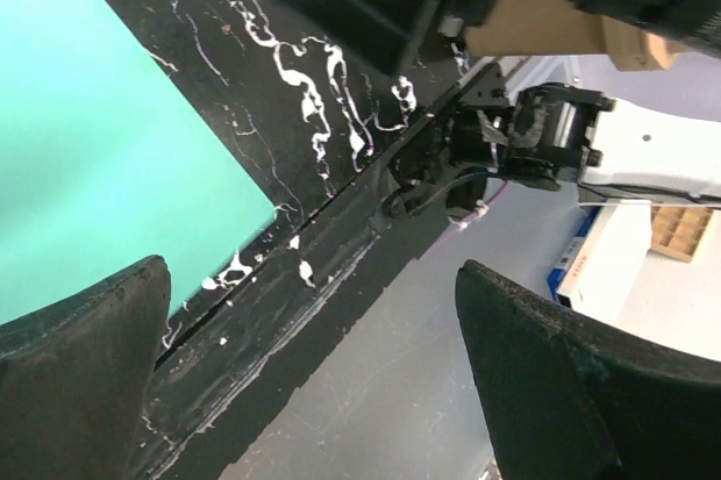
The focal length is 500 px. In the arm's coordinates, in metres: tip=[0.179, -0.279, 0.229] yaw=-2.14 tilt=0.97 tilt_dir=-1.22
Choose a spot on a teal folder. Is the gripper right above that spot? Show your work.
Teal folder: pixel (35, 166)
Going straight down, the gripper lands at: (87, 192)
Offset right in the picture ~ -0.027 m
Offset up in the picture ~ 0.017 m
Picture right, in the arm's axes = (cos(yaw), sin(yaw)) = (cos(-2.14), sin(-2.14)) = (-0.539, -0.842)
Picture up, in the arm's axes = (-sin(yaw), cos(yaw)) = (0.842, -0.539)
Move = offset right * picture right + offset up * picture up = -0.027 * (-0.539, -0.842) + 0.017 * (0.842, -0.539) = (0.029, 0.014) m
New position = tip + move = (0.179, -0.279) + (0.029, 0.014) = (0.208, -0.265) m
Distance to move = sqrt(0.029**2 + 0.014**2) = 0.032 m
Lined up (within 0.02 m)? 0.032 >= 0.02, so no
